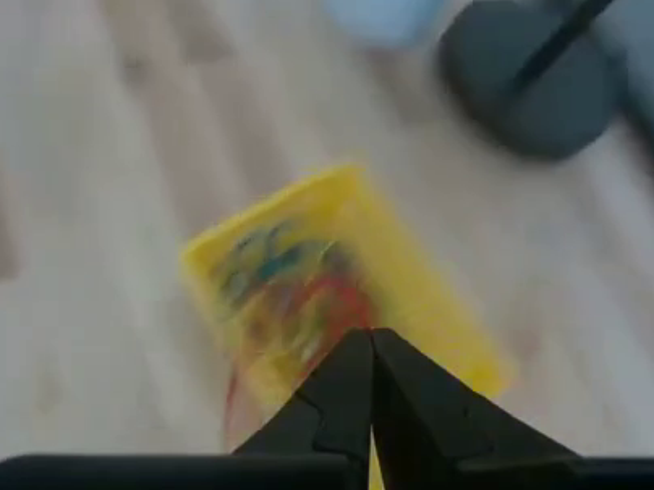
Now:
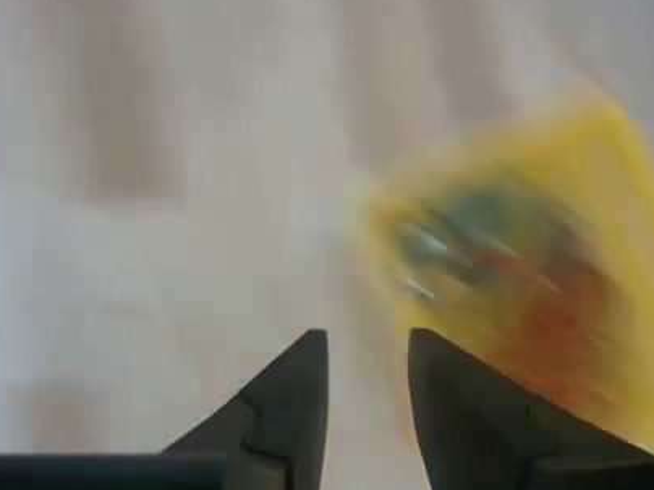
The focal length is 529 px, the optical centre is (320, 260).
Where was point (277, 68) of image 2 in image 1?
[100, 169]
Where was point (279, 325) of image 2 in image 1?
[127, 372]
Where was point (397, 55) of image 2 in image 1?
[196, 152]
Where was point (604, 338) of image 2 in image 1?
hidden
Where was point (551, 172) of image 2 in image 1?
[320, 218]
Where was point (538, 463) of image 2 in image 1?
on the gripper
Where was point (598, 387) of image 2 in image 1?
hidden
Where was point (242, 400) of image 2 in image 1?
on the gripper
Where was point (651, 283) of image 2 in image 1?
[401, 282]
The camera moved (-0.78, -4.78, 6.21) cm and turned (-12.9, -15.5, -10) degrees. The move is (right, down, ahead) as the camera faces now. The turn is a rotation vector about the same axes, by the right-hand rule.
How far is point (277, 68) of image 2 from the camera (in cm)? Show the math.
Match in image 1: (100, 169)
Lens distortion: small
Without the rotation = (100, 169) rotated by (12.9, 15.5, 10) degrees = (274, 25)
Shift in y = 25 - 68 = -43 px
Pixels from centre = 25 - 260 = -235 px
Depth = (focal length × move down - pixels from centre × move ahead) / shift = (529 × (-4.78) - (-235) × 6.21) / (-43) = (-2528.62 - (-1459.35)) / (-43) = -1069.27 / (-43) = 24.9 cm
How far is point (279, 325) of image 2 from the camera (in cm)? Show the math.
Match in image 1: (127, 372)
Lens distortion: small
Without the rotation = (127, 372) rotated by (12.9, 15.5, 10) degrees = (275, 228)
Shift in y = 228 - 325 = -97 px
Pixels from centre = 228 - 260 = -32 px
Depth = (focal length × move down - pixels from centre × move ahead) / shift = (529 × (-4.78) - (-32) × 6.21) / (-97) = (-2528.62 - (-198.72)) / (-97) = -2329.9 / (-97) = 24.0 cm
